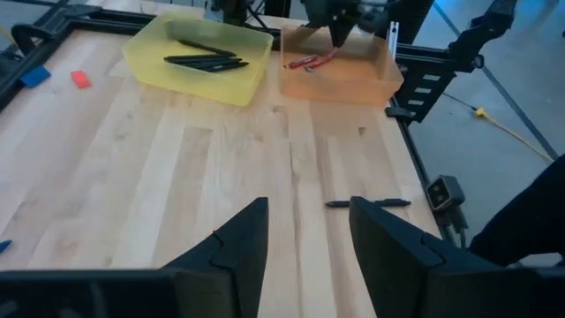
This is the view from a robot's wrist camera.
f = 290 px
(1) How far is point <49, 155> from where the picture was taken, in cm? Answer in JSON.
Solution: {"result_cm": 43.6}
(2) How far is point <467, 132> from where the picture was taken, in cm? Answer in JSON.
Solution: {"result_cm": 195.5}
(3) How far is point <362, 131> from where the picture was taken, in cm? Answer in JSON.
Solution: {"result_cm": 56.7}
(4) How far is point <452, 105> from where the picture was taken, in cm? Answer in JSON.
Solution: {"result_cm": 213.2}
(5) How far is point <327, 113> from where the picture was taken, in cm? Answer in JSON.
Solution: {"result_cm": 58.6}
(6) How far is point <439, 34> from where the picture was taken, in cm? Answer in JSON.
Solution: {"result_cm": 287.0}
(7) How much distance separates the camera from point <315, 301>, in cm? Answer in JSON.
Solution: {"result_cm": 35.9}
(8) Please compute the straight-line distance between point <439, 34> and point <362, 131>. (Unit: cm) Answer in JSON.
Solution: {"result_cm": 296.6}
